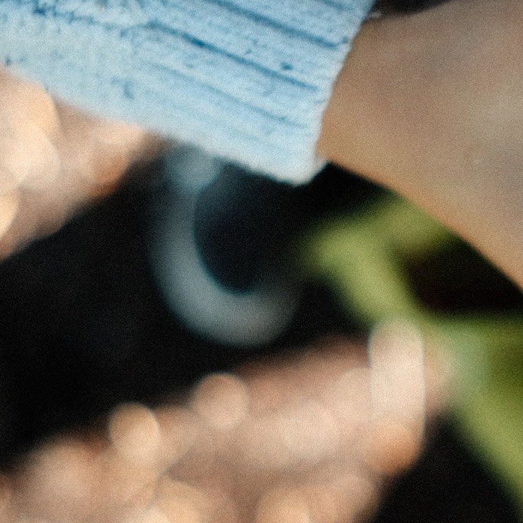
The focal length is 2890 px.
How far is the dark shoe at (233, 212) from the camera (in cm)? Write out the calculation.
Edges: (224, 161), (224, 344)
Actual size across the line of sight ~ 5.2 cm
Size in the image = 344 - 161 = 183 px
Depth = focal length * actual size / size in the image = 2890 * 5.2 / 183 = 82.1 cm
